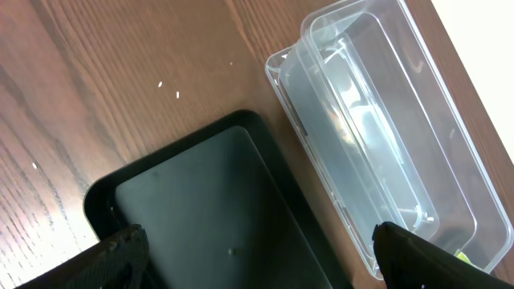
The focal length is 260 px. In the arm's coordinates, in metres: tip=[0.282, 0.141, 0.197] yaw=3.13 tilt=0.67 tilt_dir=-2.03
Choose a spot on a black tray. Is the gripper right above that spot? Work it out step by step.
Black tray: pixel (218, 201)
Where the gripper would land: (196, 198)
Gap right in the image ≈ 0.024 m
Gap up in the image ≈ -0.003 m
Image right, in the arm's axes = (cos(yaw), sin(yaw)) = (cos(3.13), sin(3.13)) = (-1.000, 0.012)
Image up, in the arm's axes = (-sin(yaw), cos(yaw)) = (-0.012, -1.000)
Move = gap right × image right + gap up × image up = 0.024 × (-1.000, 0.012) + (-0.003) × (-0.012, -1.000) = (-0.024, 0.003) m
New position = tip + move = (0.282, 0.141) + (-0.024, 0.003) = (0.258, 0.144) m
Length of the move = √((-0.024)² + 0.003²) = 0.024 m
Lined up (within 0.02 m)? 0.024 ≥ 0.02, so no
